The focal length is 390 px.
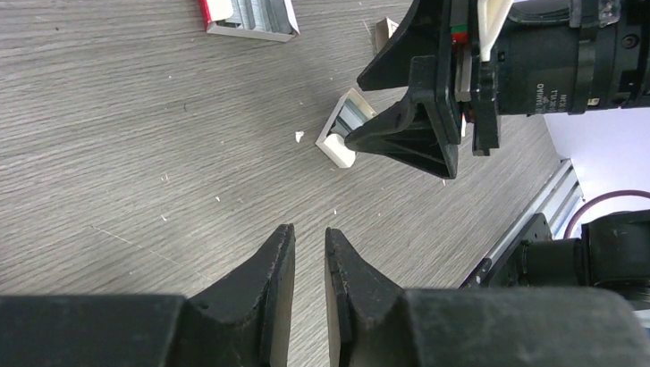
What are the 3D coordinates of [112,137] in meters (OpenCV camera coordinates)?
(-0.112, -0.025, 0.200)

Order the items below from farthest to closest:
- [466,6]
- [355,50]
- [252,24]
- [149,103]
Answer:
[355,50] → [252,24] → [149,103] → [466,6]

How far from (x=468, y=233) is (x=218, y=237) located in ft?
0.932

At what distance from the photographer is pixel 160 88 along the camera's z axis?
223 millimetres

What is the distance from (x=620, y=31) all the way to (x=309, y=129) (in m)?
0.188

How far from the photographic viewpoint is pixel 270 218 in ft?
0.830

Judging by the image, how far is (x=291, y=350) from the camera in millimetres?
241

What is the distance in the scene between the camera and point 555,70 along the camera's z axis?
0.597 feet

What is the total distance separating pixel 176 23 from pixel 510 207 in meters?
0.428

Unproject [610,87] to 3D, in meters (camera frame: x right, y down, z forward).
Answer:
(0.131, -0.044, 0.180)

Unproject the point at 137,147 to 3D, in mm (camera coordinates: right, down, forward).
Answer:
(-102, -19, 207)

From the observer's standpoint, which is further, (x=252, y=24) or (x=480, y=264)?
(x=480, y=264)

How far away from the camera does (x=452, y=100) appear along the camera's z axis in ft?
0.583

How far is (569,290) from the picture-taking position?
0.116 feet

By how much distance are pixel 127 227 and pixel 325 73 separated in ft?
0.640

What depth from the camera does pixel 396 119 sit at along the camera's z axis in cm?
22.2

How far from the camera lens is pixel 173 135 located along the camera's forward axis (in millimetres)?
223

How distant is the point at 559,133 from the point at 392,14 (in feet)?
1.407

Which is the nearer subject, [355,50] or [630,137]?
[355,50]

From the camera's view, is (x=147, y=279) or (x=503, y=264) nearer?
(x=147, y=279)

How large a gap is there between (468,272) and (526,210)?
184mm

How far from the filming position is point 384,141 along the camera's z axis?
0.836ft

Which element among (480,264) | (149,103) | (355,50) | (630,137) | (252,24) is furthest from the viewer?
(630,137)
